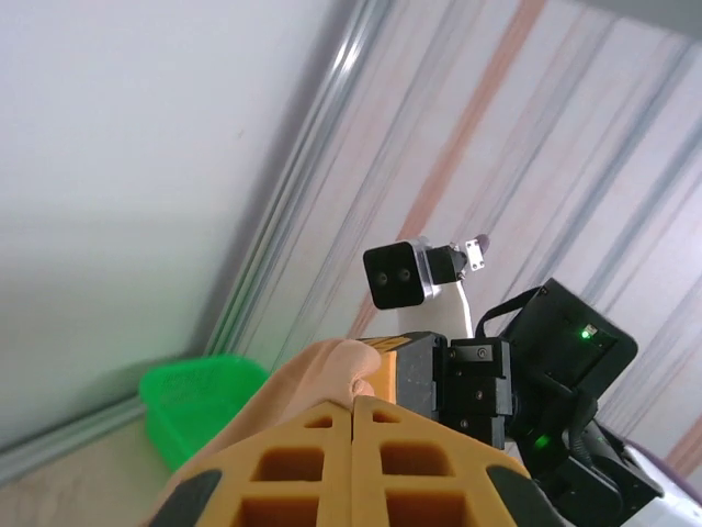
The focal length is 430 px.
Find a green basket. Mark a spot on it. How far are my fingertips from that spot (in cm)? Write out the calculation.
Where the fingertips would meet: at (350, 416), depth: about 9.4 cm
Green basket: at (191, 397), depth: about 84.6 cm
Ahead = object depth - fingertip depth = 84.6 - 9.4 = 75.2 cm
Right of the fingertips: about -30.9 cm
Down from the fingertips: about 23.8 cm
Distance = sqrt(ahead^2 + right^2 + down^2) = sqrt(75.2^2 + (-30.9)^2 + 23.8^2) = 84.7 cm
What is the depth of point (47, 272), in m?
0.574
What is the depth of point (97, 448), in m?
0.680
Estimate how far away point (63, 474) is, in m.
0.618
